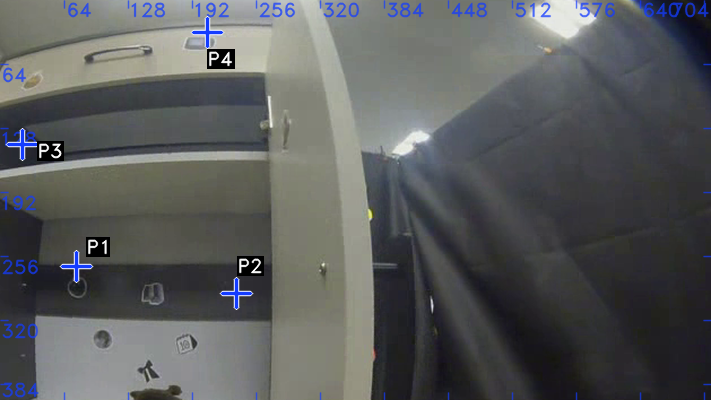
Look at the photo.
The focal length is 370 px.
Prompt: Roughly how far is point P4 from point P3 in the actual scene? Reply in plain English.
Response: Close to 17.7in.

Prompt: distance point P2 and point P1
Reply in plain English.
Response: About 14.4in apart.

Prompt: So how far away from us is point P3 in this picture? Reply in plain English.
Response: Close to 19.7in.

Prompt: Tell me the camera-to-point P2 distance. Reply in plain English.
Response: About 26.8in.

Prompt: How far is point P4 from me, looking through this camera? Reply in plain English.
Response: 22.7in or so.

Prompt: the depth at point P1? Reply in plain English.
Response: Close to 23.2in.

